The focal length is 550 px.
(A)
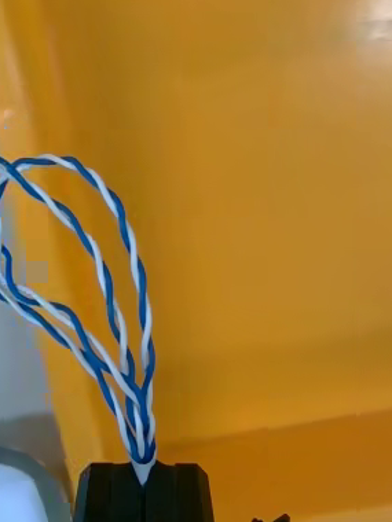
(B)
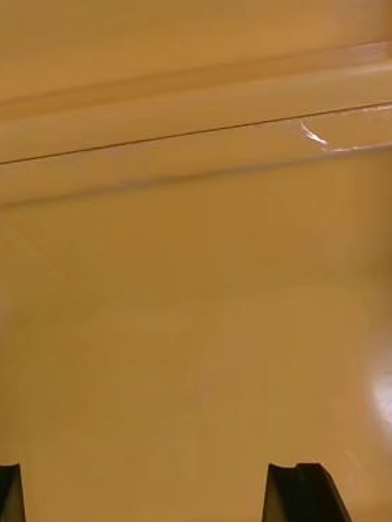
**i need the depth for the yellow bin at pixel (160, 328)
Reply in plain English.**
The yellow bin at pixel (160, 328) has a depth from the camera of 29 cm.

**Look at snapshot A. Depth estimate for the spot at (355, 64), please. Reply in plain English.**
The spot at (355, 64) is at a depth of 27 cm.

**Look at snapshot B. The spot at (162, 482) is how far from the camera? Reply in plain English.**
The z-distance from the camera to the spot at (162, 482) is 33 cm.

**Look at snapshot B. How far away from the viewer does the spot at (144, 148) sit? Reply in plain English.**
The camera is separated from the spot at (144, 148) by 20 cm.

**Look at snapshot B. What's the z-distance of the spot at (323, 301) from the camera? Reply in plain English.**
The camera sees the spot at (323, 301) at a depth of 29 cm.

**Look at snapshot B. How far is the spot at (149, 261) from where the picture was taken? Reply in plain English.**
The range from the camera to the spot at (149, 261) is 28 cm.

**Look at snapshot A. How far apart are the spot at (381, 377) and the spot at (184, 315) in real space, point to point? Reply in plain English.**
The distance from the spot at (381, 377) to the spot at (184, 315) is 11 cm.

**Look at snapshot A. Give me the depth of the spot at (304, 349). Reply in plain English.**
Looking through the camera, the spot at (304, 349) is about 31 cm away.

